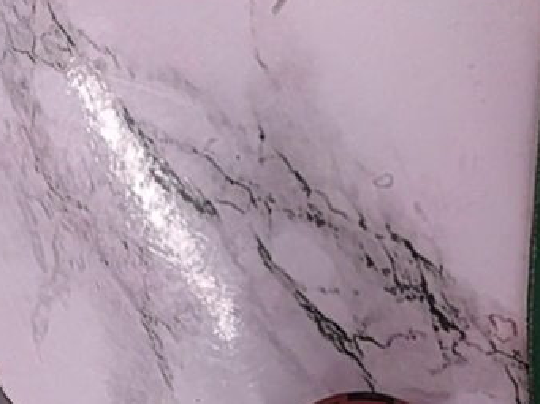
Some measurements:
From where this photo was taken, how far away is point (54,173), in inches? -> around 4.6 in
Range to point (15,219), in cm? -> around 12.1 cm
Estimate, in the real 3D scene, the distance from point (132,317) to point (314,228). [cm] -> around 4.6 cm
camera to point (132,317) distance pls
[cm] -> around 11.8 cm
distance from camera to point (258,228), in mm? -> around 112 mm
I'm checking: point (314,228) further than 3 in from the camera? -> yes
